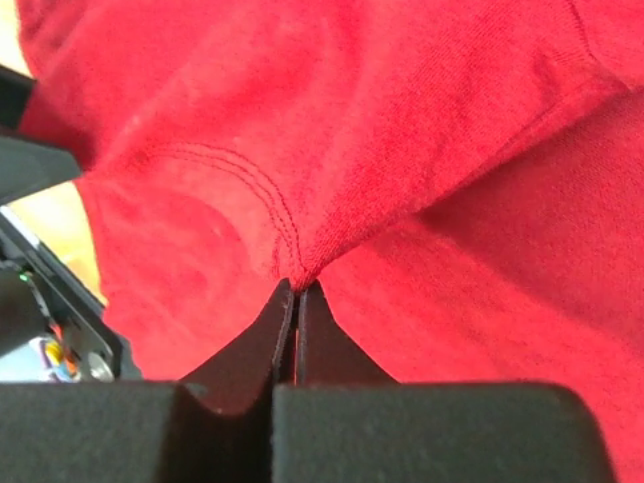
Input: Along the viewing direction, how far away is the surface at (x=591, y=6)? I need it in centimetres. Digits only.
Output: 11.7
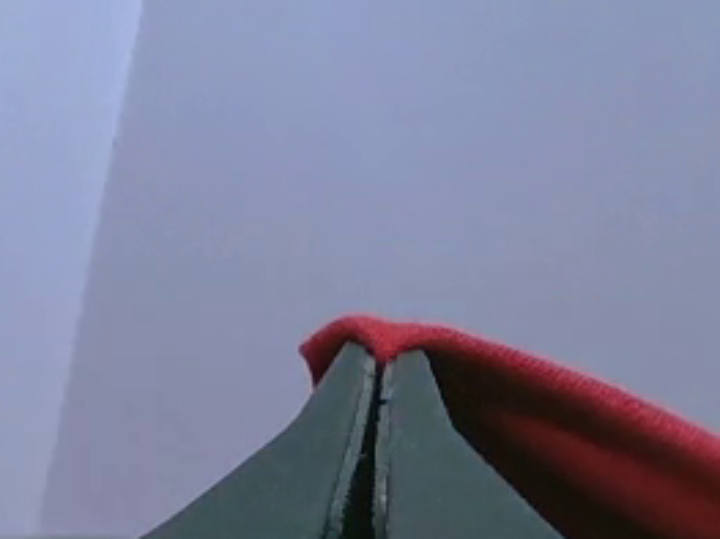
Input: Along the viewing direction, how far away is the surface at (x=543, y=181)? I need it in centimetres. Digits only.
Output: 73.9
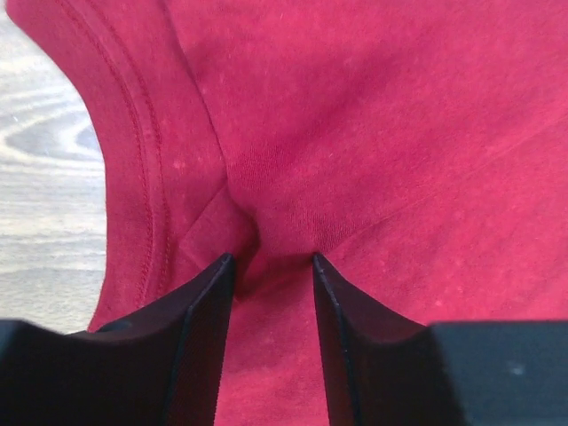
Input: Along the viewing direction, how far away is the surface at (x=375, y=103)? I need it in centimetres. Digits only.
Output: 14.1
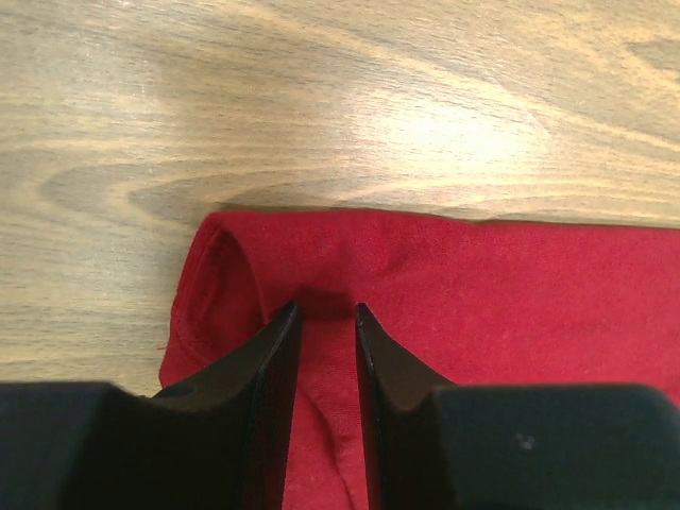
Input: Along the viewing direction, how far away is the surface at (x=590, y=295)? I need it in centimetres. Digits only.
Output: 18.5
